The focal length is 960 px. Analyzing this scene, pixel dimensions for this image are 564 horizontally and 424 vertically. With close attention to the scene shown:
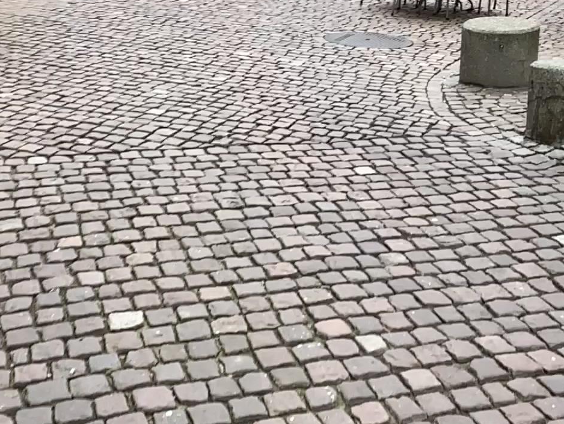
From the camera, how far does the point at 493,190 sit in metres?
4.26

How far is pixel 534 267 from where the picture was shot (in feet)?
11.4

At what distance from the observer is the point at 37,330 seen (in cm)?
295

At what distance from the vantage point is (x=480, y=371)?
9.15 ft

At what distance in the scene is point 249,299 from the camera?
3178 mm

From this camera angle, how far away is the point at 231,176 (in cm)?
427

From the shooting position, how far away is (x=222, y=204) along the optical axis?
396 cm

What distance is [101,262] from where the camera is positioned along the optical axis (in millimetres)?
3409

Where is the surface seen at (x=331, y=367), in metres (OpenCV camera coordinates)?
(0.14, 0.44, 2.80)

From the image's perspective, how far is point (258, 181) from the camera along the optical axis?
423 centimetres
